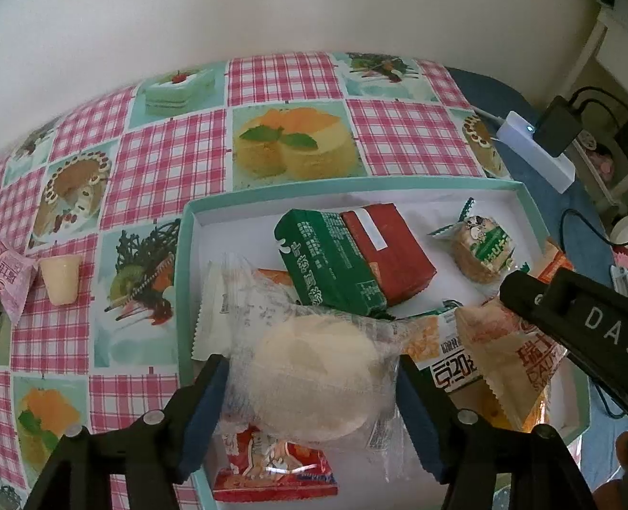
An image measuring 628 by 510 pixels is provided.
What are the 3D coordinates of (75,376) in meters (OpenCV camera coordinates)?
(-0.183, 0.088, 0.154)

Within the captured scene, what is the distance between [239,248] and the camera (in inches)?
7.81

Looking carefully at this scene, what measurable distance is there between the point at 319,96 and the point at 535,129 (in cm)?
25.5

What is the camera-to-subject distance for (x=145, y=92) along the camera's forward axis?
0.877 ft

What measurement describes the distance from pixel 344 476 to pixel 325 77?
1.195 ft

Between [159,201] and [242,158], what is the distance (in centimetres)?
8.0

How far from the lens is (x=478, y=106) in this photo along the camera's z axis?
30.6 cm

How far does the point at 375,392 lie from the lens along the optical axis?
0.303 ft

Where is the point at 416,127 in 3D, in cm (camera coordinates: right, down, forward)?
(10.5, -13.3, 27.0)

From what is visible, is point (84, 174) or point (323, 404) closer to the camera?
point (323, 404)

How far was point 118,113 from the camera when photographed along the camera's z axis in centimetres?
25.8

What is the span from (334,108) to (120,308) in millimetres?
261

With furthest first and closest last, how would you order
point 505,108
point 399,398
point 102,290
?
point 505,108
point 102,290
point 399,398

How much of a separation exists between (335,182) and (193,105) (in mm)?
190

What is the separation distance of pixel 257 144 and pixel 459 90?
0.909ft

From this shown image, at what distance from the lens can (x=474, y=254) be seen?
0.616ft

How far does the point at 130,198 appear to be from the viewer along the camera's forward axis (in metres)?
0.22

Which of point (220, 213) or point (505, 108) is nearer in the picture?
point (220, 213)

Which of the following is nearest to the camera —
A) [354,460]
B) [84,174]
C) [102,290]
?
[354,460]

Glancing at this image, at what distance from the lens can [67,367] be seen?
156 millimetres

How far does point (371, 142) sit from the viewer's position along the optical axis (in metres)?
0.26

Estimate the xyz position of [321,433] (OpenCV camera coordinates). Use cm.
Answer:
(0.3, 6.3, 9.1)
